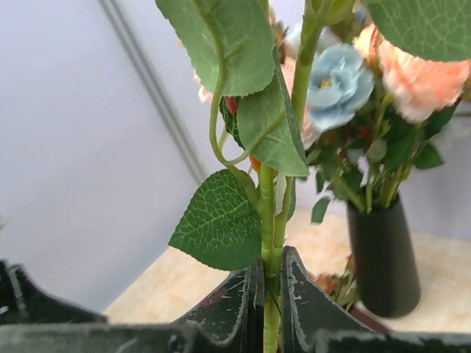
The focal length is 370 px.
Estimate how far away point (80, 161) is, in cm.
76.3
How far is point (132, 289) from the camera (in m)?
0.82
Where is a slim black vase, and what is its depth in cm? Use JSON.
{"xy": [380, 238], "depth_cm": 49.2}
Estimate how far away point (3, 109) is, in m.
0.65
